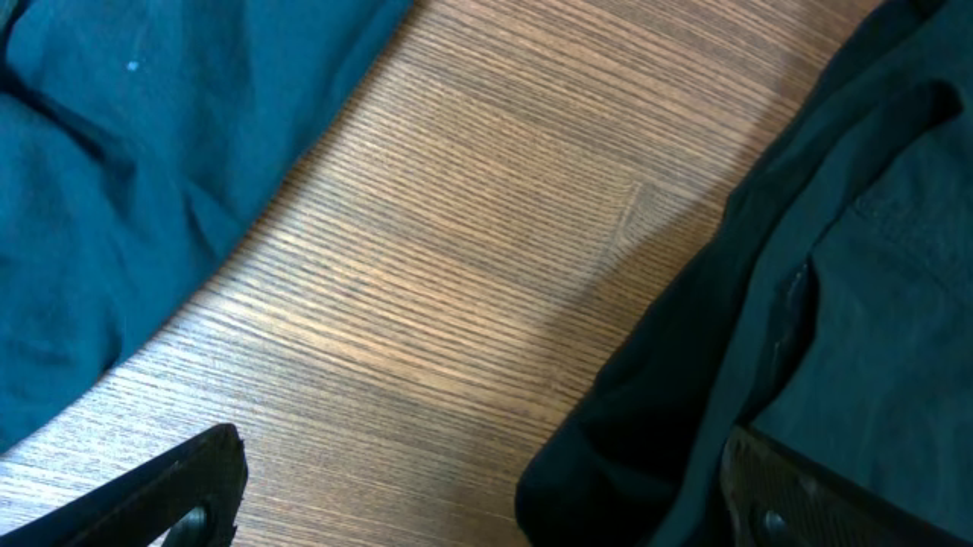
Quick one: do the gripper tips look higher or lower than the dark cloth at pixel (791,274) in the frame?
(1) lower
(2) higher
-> (1) lower
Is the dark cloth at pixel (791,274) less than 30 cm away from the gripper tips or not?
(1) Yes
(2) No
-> (1) Yes
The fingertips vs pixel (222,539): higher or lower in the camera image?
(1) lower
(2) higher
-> (2) higher
